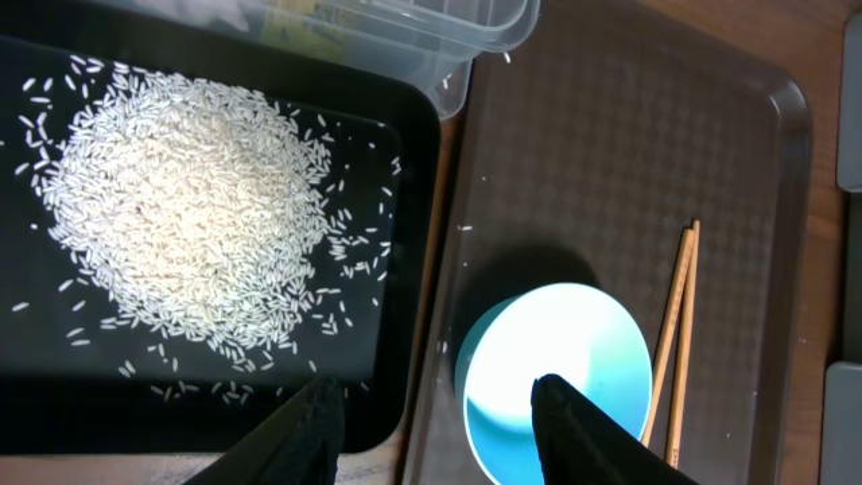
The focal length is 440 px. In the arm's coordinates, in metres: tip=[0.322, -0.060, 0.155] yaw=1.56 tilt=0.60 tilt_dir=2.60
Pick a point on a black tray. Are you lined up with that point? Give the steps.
Black tray: at (78, 410)
Going straight down, the gripper lands at: (337, 316)
Offset right in the picture: about -0.123 m
Offset up in the picture: about -0.042 m
Picture right, in the arm's axes = (cos(yaw), sin(yaw)) = (cos(1.56), sin(1.56)) = (0.011, 1.000)
Picture up, in the arm's axes = (-sin(yaw), cos(yaw)) = (-1.000, 0.011)
Move = offset right * picture right + offset up * picture up = -0.123 * (0.011, 1.000) + (-0.042) * (-1.000, 0.011) = (0.041, -0.123) m
Goal = tip + move = (0.322, -0.060) + (0.041, -0.123) = (0.363, -0.183) m
Distance to move = sqrt(0.041^2 + (-0.123)^2) = 0.130 m
Lined up (within 0.02 m)? 0.130 >= 0.02, so no
